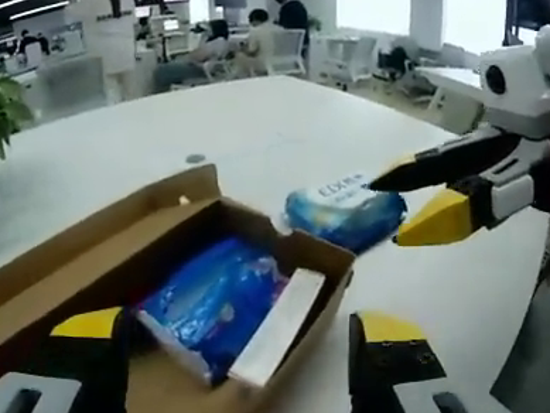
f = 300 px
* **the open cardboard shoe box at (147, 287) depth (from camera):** 25.5 centimeters
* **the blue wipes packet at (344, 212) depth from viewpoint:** 34.5 centimeters
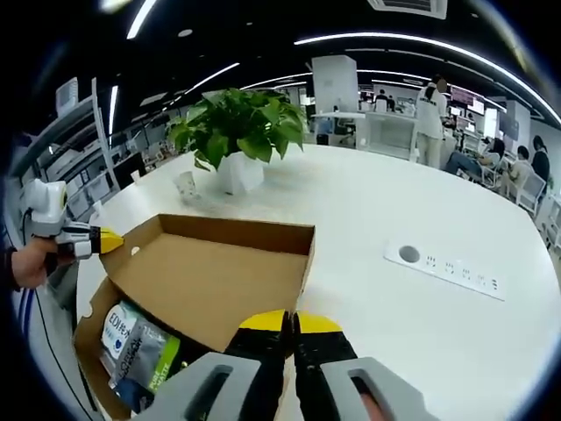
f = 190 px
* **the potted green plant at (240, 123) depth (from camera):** 37.6 centimeters
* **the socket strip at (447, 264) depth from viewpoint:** 23.9 centimeters
